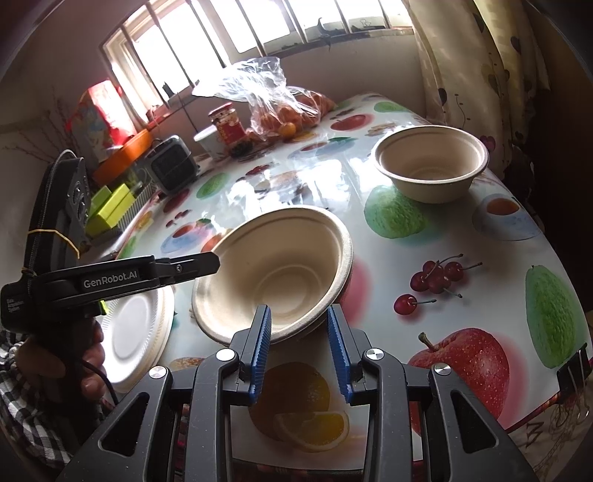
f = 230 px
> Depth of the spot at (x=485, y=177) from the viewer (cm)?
~19.5 cm
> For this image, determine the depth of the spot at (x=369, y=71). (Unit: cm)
~52.1 cm
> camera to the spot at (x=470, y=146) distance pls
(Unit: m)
~0.176 m
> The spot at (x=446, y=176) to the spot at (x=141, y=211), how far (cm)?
~80.2 cm
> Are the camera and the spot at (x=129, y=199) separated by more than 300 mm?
Yes
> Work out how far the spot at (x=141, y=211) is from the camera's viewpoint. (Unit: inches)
~24.5 in
